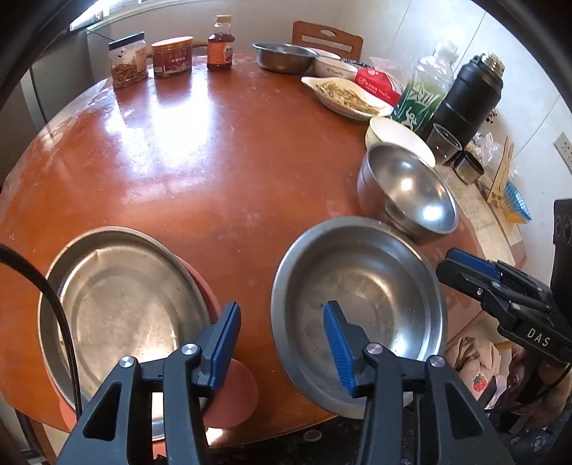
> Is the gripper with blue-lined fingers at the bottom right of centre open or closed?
Open
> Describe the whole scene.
Several metal bowls sit on a glossy reddish-brown table, with jars, a plate of food, bottles and other items towards the far and right sides. Black robot grippers with blue-lined fingers reach in from the bottom and right edges. A wooden chair stands behind the table.
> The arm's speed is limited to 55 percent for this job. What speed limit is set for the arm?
The arm's speed is limited to 55 percent.
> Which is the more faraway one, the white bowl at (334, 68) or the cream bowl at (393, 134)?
the white bowl
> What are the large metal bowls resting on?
The brown table
